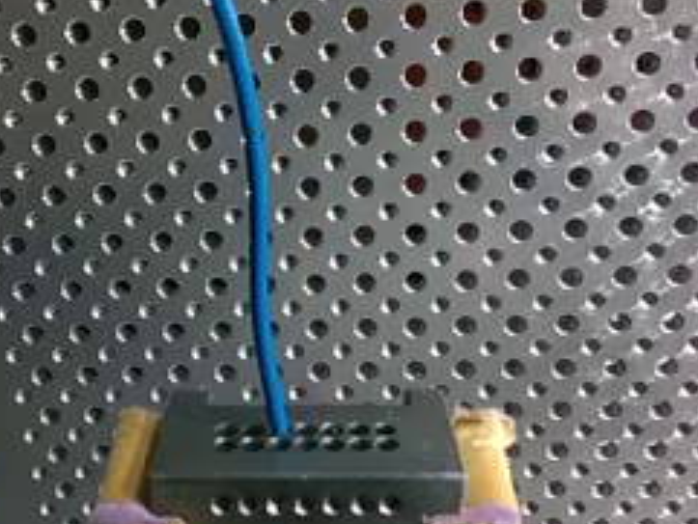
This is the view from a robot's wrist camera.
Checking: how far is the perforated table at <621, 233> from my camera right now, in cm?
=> 33.5 cm
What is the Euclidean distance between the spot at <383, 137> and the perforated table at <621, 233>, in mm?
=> 97 mm
